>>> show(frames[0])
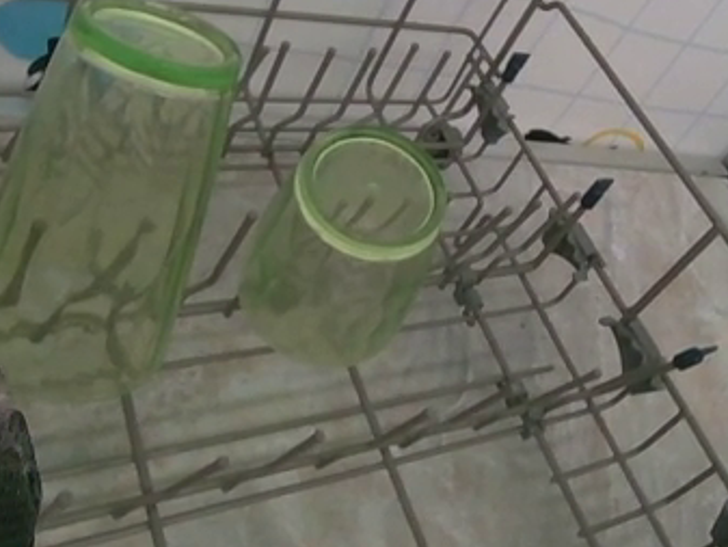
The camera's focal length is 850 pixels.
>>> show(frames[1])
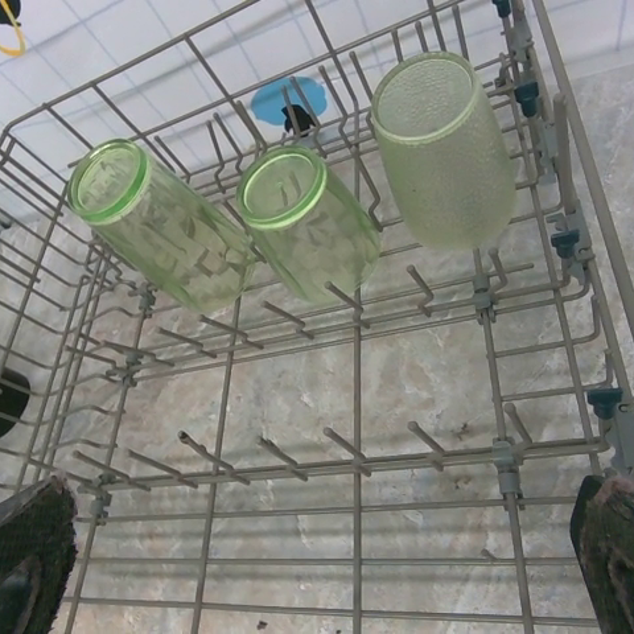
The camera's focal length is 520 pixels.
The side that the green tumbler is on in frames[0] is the left.
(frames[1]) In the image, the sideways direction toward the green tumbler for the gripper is left.
